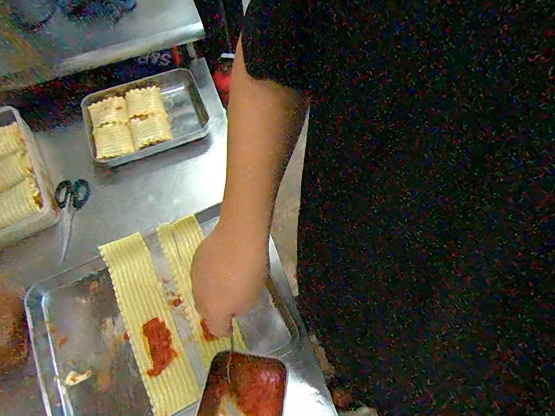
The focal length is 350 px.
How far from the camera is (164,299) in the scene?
61.8cm

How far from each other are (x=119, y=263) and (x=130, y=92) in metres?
0.38

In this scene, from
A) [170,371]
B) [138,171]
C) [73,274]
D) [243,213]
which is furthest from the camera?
[138,171]

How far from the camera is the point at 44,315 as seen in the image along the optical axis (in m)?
0.58

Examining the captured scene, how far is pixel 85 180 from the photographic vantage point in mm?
687

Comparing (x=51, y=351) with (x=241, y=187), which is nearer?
(x=241, y=187)

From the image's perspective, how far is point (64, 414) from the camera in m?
0.54

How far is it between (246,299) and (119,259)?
1.105ft

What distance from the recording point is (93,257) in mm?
635

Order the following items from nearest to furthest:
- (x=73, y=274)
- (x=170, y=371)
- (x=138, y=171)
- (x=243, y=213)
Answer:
(x=243, y=213)
(x=170, y=371)
(x=73, y=274)
(x=138, y=171)

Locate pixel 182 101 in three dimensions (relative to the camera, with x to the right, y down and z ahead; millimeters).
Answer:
(-222, -248, 811)

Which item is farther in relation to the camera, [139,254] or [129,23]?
[129,23]

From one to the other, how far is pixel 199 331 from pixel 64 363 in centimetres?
22.1

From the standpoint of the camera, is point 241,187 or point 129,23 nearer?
point 241,187

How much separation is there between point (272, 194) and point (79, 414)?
18.35 inches

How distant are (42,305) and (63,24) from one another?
57.3 centimetres

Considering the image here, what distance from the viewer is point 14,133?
0.67 m

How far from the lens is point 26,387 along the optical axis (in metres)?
0.55

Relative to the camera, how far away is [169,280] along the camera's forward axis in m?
0.63

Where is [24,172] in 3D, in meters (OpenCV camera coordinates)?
(-0.470, -0.067, 0.645)

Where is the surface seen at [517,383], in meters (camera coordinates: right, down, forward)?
(0.211, 0.154, 0.307)

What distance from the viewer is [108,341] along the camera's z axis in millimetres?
589

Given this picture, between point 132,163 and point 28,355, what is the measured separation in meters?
0.38
